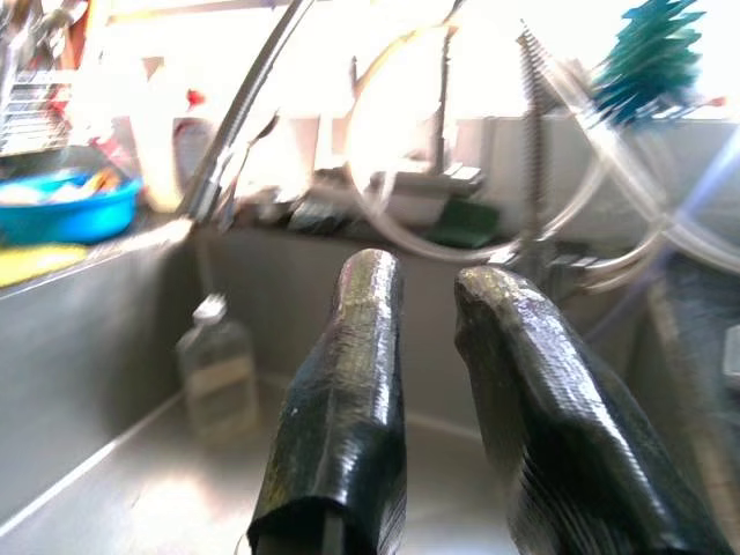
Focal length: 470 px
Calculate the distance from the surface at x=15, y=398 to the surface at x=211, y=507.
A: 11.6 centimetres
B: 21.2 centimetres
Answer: B
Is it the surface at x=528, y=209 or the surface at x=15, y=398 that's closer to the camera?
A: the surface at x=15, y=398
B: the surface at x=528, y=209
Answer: B
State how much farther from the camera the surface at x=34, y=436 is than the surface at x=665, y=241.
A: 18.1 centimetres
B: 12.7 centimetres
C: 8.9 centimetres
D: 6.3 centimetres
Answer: B
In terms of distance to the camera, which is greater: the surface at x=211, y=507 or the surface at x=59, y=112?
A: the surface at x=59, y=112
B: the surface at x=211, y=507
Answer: A
